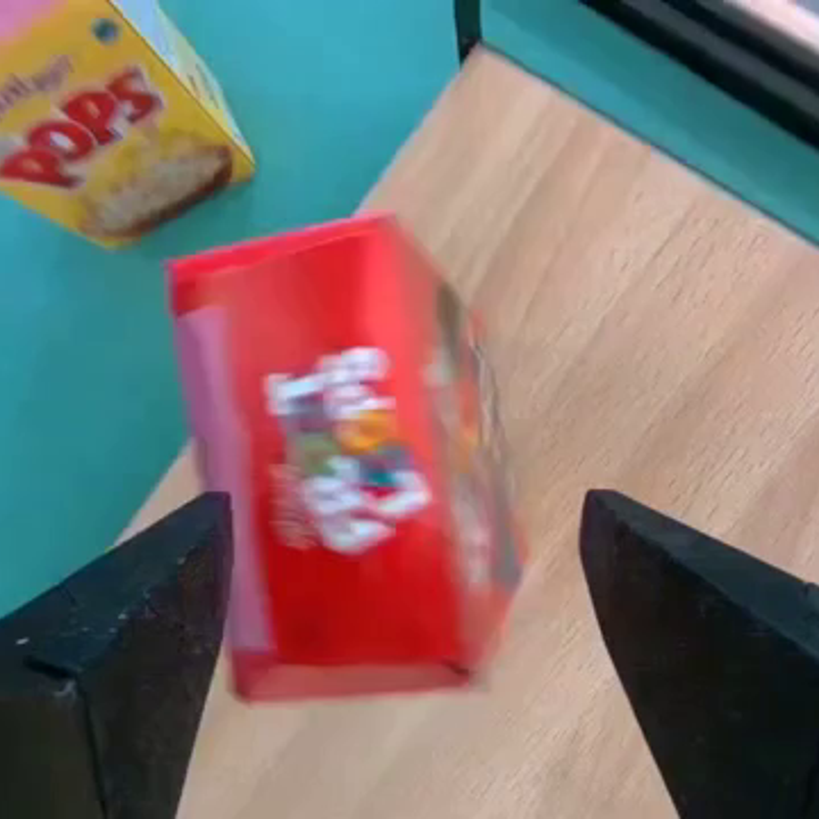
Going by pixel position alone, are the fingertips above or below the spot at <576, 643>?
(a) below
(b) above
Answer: b
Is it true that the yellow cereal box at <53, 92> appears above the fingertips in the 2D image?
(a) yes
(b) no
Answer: a
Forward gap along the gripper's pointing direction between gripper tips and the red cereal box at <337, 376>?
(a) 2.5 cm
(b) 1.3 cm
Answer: b
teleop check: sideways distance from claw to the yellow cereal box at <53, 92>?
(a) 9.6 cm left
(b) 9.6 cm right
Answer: a
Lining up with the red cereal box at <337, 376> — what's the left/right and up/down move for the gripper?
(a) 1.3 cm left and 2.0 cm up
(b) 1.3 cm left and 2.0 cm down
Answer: a
